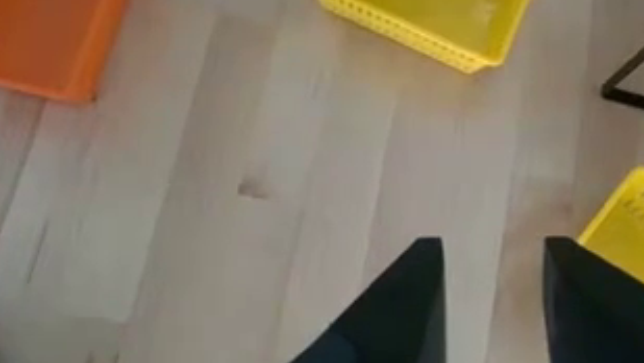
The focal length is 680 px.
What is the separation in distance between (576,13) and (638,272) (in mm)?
210

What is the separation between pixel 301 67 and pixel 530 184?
0.622 ft

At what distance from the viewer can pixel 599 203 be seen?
475mm

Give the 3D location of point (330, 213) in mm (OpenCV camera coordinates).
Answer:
(7, 22, 474)

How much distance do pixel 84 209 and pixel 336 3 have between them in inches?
8.65

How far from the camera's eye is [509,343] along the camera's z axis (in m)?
0.450

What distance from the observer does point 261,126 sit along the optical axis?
49.0 cm

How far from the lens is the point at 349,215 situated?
473 mm

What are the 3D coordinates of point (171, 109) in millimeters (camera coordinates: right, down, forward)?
(-103, -51, 494)

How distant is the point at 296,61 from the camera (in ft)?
1.648

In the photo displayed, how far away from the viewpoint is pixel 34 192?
480 millimetres

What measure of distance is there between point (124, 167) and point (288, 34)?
149 millimetres

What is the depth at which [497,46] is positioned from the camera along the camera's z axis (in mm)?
462

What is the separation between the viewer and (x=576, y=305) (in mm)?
84

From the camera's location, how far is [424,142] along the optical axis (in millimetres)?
486

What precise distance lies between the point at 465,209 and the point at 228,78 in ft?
0.642

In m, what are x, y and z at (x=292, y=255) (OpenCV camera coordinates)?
(-0.018, 0.050, 0.467)

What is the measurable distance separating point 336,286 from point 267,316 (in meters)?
0.048
